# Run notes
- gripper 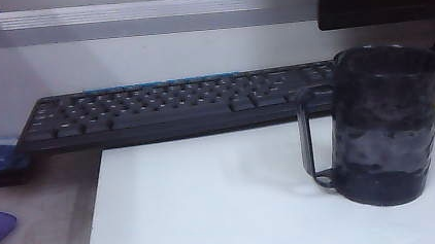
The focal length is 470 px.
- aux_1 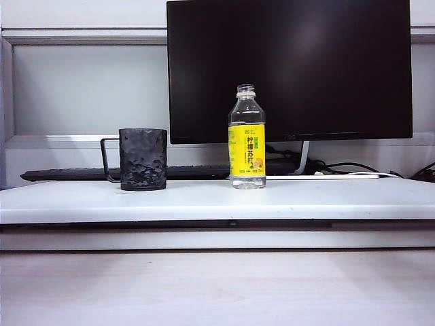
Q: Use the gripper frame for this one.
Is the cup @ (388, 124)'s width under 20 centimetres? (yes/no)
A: Yes.
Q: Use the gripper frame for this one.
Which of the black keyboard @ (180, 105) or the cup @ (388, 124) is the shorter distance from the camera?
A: The cup.
